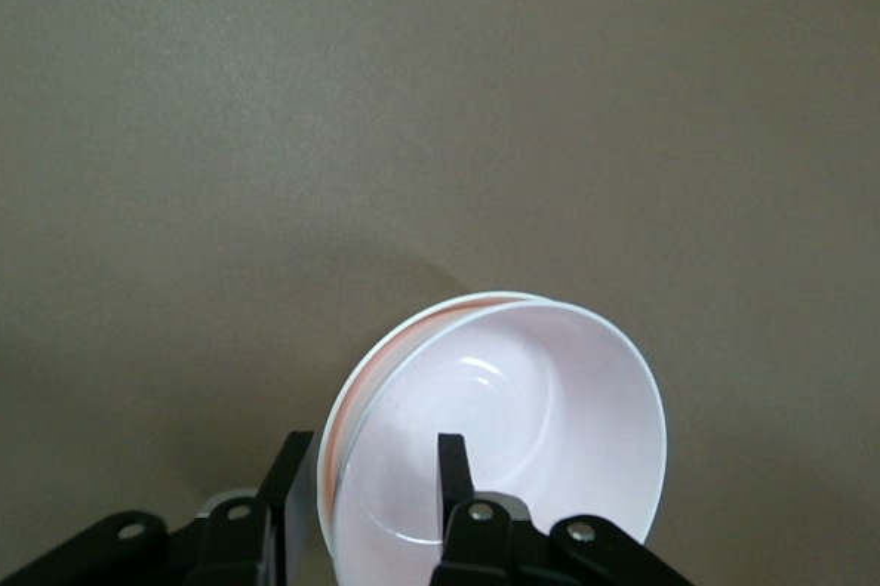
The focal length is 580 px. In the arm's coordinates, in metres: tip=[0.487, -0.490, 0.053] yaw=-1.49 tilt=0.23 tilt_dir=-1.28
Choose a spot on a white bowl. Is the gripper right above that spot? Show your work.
White bowl: at (377, 382)
Going straight down, the gripper lands at: (356, 415)
Error right in the picture ≈ 0.003 m
Error up in the picture ≈ 0.021 m
Picture right, in the arm's axes = (cos(yaw), sin(yaw)) = (cos(-1.49), sin(-1.49)) = (0.081, -0.997)
Picture up, in the arm's axes = (-sin(yaw), cos(yaw)) = (0.997, 0.081)
Move = error right × picture right + error up × picture up = 0.003 × (0.081, -0.997) + 0.021 × (0.997, 0.081) = (0.021, -0.001) m
New position = tip + move = (0.487, -0.490) + (0.021, -0.001) = (0.508, -0.491) m
Length of the move = √(0.021² + (-0.001)²) = 0.021 m
Lined up (within 0.02 m)? 0.021 ≥ 0.02, so no
